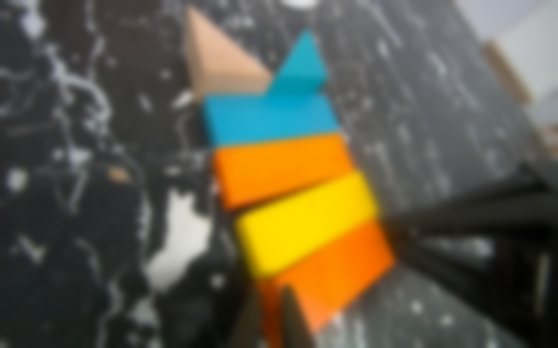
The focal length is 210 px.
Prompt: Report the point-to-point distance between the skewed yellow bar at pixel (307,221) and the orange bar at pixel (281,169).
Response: 3 cm

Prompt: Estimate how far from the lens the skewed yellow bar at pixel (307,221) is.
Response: 11 cm

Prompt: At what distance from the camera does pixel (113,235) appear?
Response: 9 cm

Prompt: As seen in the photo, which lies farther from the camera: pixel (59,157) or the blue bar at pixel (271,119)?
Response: The blue bar at pixel (271,119)

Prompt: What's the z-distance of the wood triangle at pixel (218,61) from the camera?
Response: 11 cm

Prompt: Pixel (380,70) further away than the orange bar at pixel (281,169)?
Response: Yes

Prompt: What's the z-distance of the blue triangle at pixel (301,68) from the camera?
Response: 13 cm

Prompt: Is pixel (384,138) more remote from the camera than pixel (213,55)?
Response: Yes

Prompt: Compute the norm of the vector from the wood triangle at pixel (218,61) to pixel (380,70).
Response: 20 cm

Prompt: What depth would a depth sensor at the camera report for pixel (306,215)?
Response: 11 cm

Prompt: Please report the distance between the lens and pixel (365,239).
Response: 13 cm

